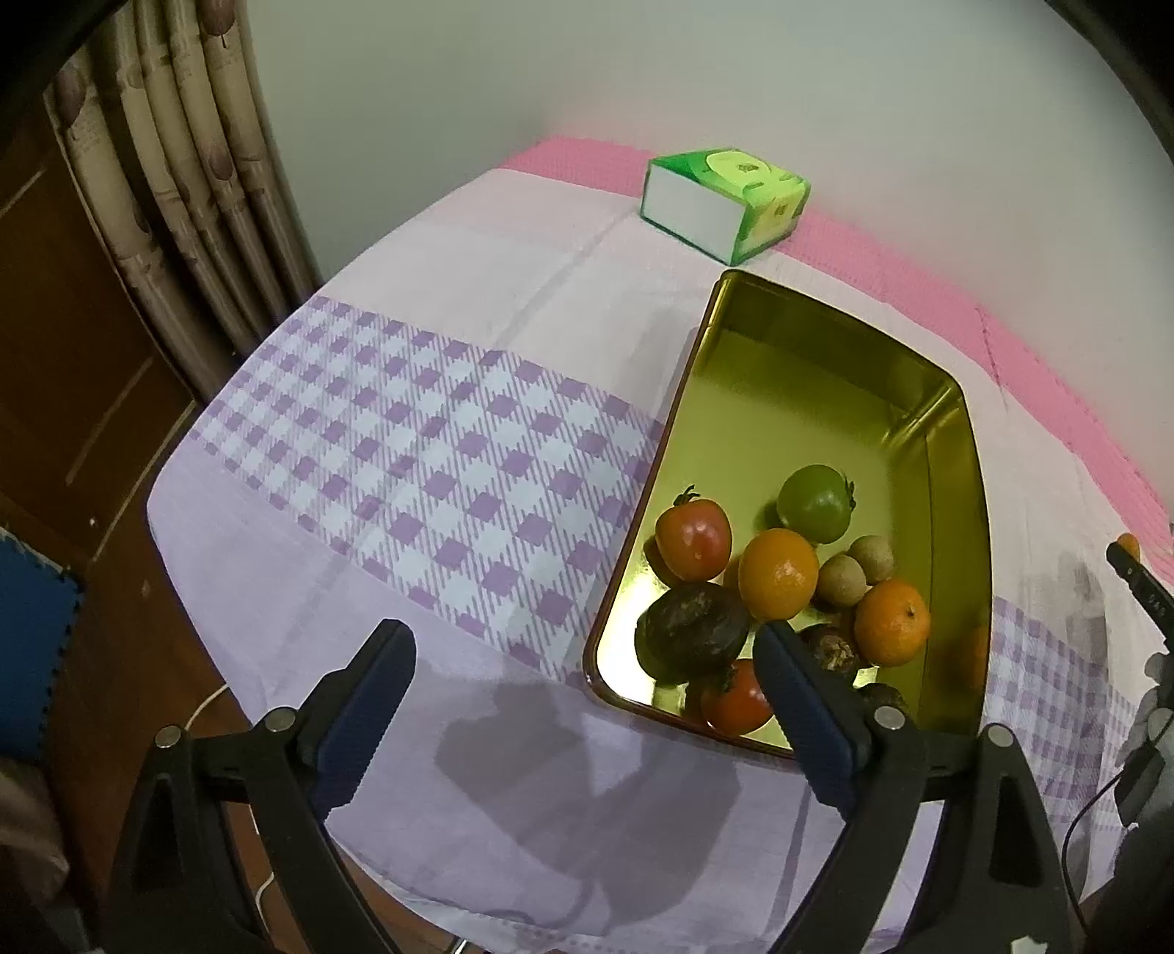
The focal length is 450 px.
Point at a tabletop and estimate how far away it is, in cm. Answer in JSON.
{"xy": [412, 456], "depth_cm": 21.2}
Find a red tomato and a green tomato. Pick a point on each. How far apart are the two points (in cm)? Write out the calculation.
Red tomato: pixel (694, 537), depth ≈ 17.4 cm
Green tomato: pixel (815, 503), depth ≈ 18.3 cm
Gap across the image ≈ 6.1 cm
Depth gap = 18.3 − 17.4 = 0.9 cm
Distance = √(gap across the image² + depth gap²) = √(6.1² + 0.9²) = 6.2 cm
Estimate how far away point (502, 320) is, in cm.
25.8
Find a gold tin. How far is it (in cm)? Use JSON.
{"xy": [946, 470], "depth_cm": 20.8}
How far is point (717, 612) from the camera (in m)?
0.160
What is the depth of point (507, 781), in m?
0.150
